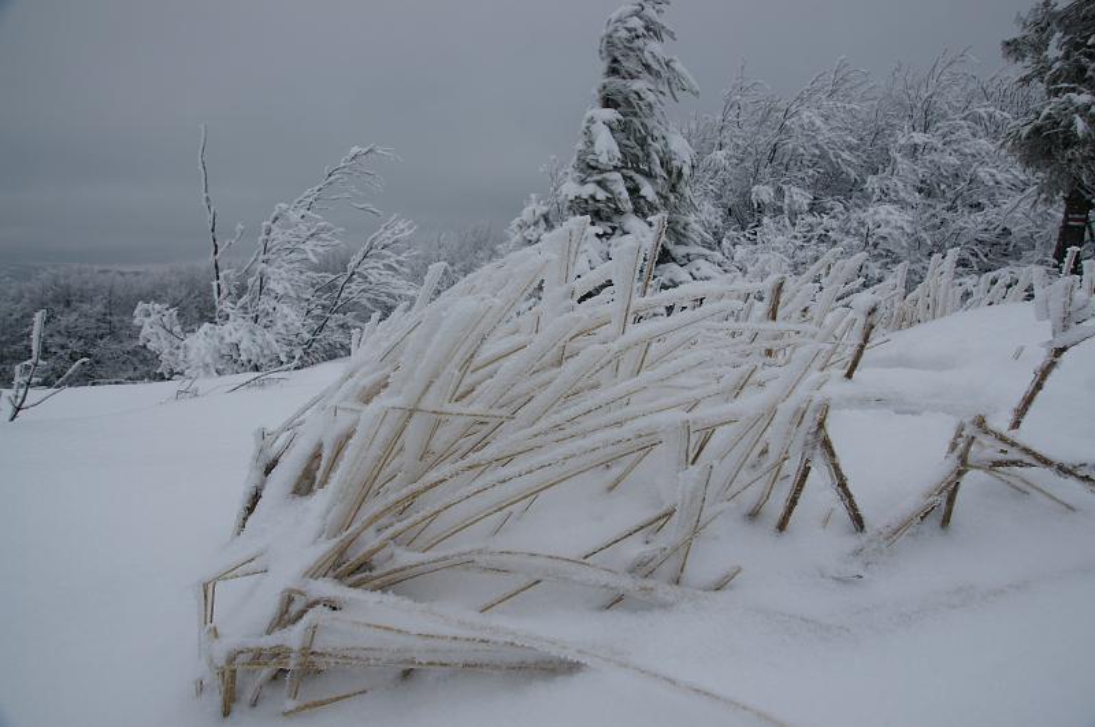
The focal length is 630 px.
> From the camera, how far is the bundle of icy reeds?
Roughly 122 centimetres.
